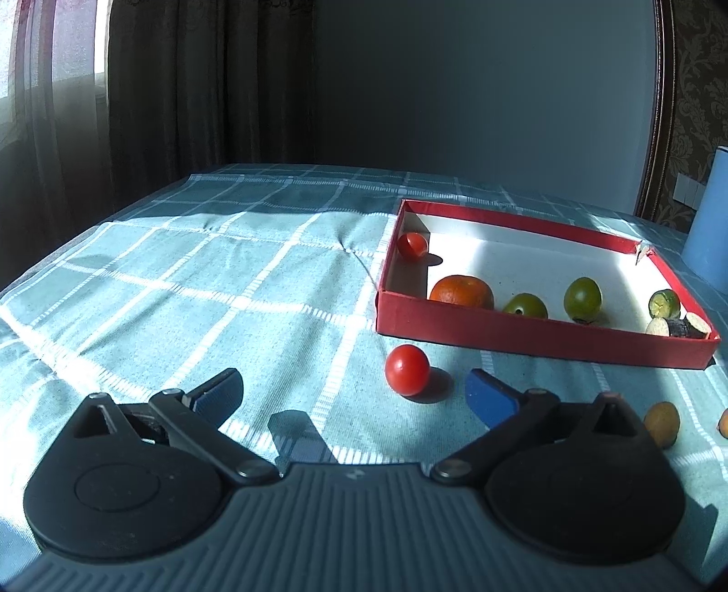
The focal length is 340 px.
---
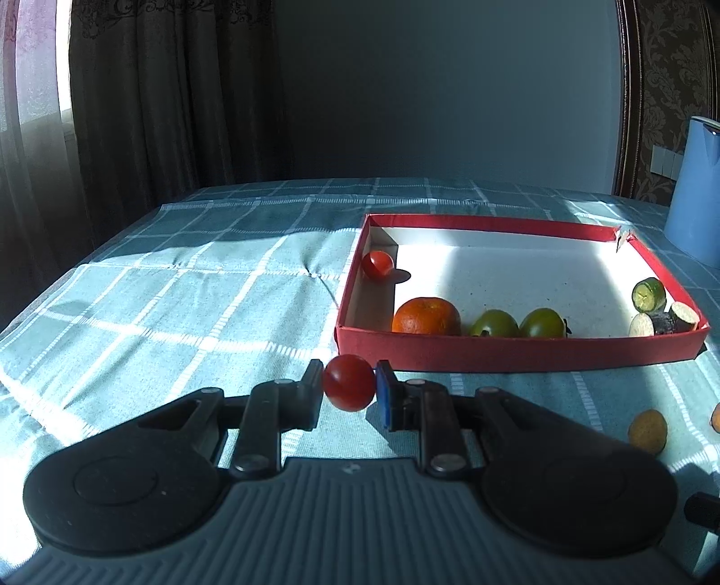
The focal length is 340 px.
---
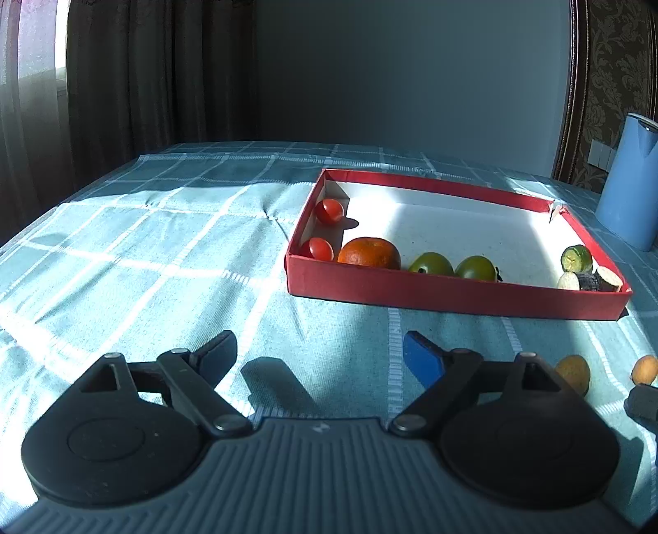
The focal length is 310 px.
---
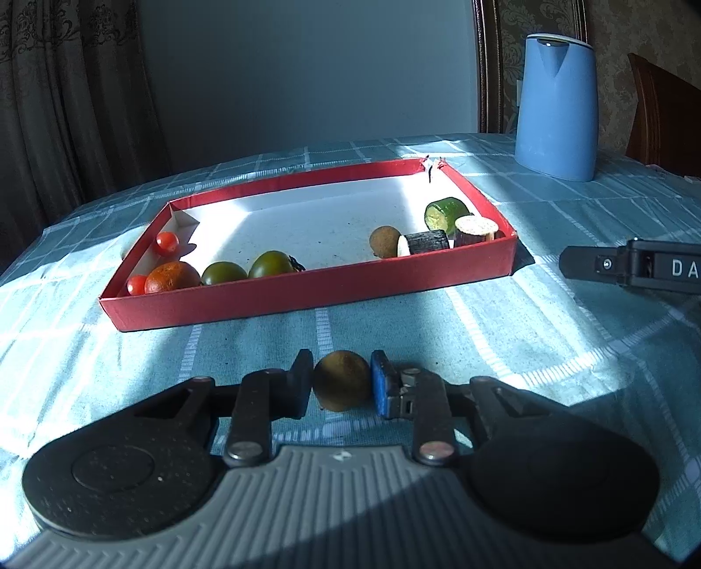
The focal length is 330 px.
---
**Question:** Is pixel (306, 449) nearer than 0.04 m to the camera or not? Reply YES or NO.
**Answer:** NO

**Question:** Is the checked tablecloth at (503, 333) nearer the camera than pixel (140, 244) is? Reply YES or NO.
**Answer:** YES

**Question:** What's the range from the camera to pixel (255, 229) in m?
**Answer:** about 0.327 m

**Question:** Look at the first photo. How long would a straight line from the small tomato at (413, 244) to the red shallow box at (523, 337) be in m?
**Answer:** about 0.134 m

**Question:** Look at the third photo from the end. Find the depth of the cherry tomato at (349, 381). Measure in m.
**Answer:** about 0.133 m

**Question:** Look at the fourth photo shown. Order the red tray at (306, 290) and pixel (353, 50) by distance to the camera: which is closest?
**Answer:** the red tray at (306, 290)

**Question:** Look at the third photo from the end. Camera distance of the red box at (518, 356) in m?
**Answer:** about 0.188 m

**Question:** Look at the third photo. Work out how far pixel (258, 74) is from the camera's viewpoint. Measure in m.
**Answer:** about 1.145 m

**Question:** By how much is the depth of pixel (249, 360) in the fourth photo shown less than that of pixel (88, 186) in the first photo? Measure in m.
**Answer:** 0.408 m

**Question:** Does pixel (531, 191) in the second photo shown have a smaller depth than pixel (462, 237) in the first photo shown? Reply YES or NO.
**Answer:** NO

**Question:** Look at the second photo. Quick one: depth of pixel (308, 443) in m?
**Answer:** about 0.166 m

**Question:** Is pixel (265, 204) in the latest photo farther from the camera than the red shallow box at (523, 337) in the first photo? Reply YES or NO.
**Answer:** YES

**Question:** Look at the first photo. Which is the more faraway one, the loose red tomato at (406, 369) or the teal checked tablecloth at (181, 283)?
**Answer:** the teal checked tablecloth

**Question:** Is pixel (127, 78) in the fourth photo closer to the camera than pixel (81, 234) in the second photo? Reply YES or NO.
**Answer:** NO

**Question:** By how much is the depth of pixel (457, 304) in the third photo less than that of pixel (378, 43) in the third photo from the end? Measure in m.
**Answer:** 0.753 m

